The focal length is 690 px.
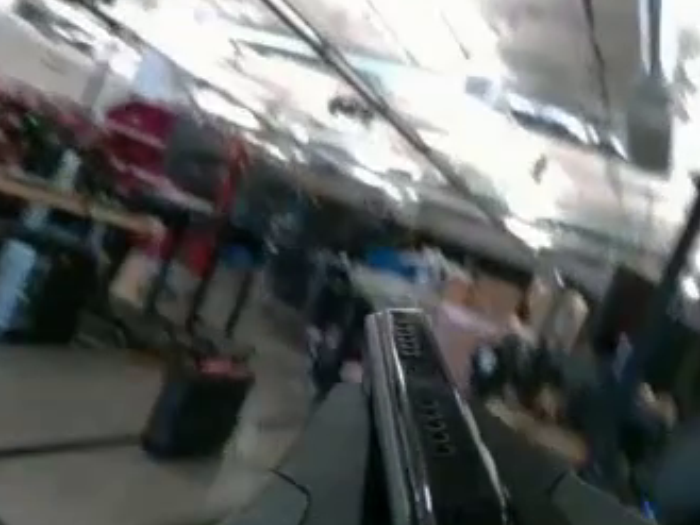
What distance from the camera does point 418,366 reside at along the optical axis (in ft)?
0.32

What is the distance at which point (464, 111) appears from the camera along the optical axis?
4.79 metres

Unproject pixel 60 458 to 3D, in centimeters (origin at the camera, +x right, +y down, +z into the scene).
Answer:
(-99.0, 66.9, 230.1)

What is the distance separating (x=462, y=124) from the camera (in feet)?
15.73

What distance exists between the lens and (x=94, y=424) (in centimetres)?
267.8

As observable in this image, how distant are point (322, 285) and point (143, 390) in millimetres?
1627

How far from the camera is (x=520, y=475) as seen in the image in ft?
0.24

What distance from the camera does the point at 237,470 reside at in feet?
9.18

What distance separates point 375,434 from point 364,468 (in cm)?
1.1

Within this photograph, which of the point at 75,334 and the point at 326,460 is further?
the point at 75,334

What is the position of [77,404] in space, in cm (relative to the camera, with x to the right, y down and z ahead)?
(-112.9, 59.1, 280.4)

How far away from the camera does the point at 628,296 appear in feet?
10.34

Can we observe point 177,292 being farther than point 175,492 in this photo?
Yes

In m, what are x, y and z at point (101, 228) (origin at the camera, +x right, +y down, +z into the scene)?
(-1.308, -0.176, 3.604)

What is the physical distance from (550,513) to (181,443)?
9.177 feet

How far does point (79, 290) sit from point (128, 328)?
540 millimetres

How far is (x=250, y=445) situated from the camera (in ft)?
10.20

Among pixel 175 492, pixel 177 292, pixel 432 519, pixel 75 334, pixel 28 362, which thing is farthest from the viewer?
pixel 177 292

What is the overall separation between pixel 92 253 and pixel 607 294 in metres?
2.50

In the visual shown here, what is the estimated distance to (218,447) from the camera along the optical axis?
2.88 m

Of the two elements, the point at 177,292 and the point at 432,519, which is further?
the point at 177,292

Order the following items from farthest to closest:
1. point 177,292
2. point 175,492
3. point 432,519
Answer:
point 177,292
point 175,492
point 432,519
